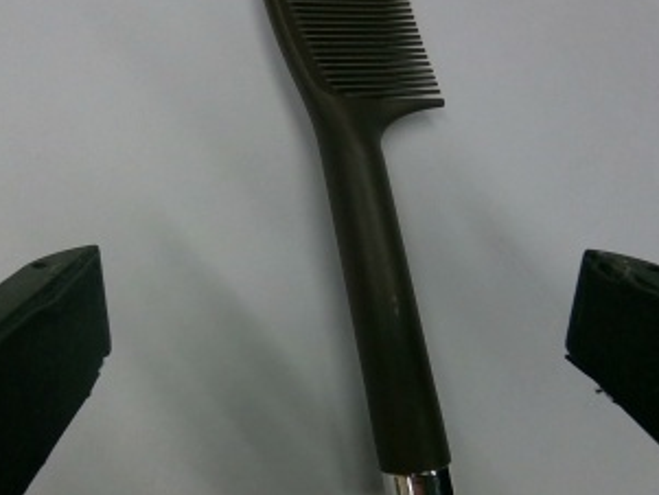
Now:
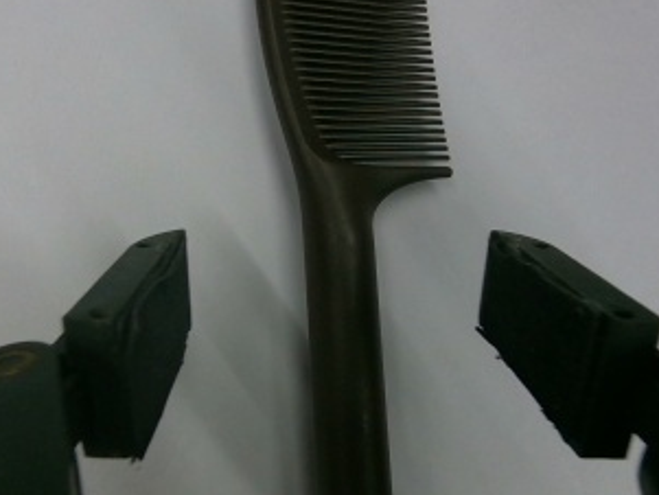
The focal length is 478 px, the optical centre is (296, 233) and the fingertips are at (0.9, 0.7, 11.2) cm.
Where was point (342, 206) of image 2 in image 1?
[352, 131]
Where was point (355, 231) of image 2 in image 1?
[367, 154]
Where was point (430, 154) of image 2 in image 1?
[421, 87]
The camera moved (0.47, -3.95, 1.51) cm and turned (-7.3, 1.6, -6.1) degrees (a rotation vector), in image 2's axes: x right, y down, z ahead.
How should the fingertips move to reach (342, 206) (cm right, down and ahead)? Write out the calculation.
Same point in image 1: (352, 131)
Lens distortion: small
Without the rotation = (352, 131) rotated by (7.3, -1.6, 6.1) degrees = (354, 72)
Disparity in y = 72 - 206 = -134 px
Pixels from centre = 72 - 233 = -161 px
Depth = (focal length * move down - pixels from centre * move ahead) / disparity = (478 * (-3.95) - (-161) * 1.51) / (-134) = (-1888.1 - (-243.11)) / (-134) = -1644.99 / (-134) = 12.3 cm
Right of the camera = (x - centre x) * depth / focal length = (342 - 296) * 12.3 / 478 = 1.2 cm
Down from the camera = (y - centre y) * depth / focal length = (206 - 233) * 12.3 / 478 = -0.7 cm
Offset = (right, down, depth) - fingertips = (1.2, -0.7, 12.3) - (0.9, 0.7, 11.2) = (0.3, -1.4, 1.1) cm
Is that point where the fingertips would close? maybe
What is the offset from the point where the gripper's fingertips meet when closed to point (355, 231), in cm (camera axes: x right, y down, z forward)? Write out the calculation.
Same point in image 1: (367, 154)
Lens distortion: small
Without the rotation = (367, 154) rotated by (7.3, -1.6, 6.1) degrees = (367, 98)
Disparity in y = 98 - 231 = -133 px
Pixels from centre = 98 - 233 = -135 px
Depth = (focal length * move down - pixels from centre * move ahead) / disparity = (478 * (-3.95) - (-135) * 1.51) / (-133) = (-1888.1 - (-203.85)) / (-133) = -1684.25 / (-133) = 12.7 cm
Right of the camera = (x - centre x) * depth / focal length = (355 - 296) * 12.7 / 478 = 1.6 cm
Down from the camera = (y - centre y) * depth / focal length = (231 - 233) * 12.7 / 478 = -0.1 cm
Offset = (right, down, depth) - fingertips = (1.6, -0.1, 12.7) - (0.9, 0.7, 11.2) = (0.7, -0.8, 1.5) cm
Is that point where the fingertips would close? no
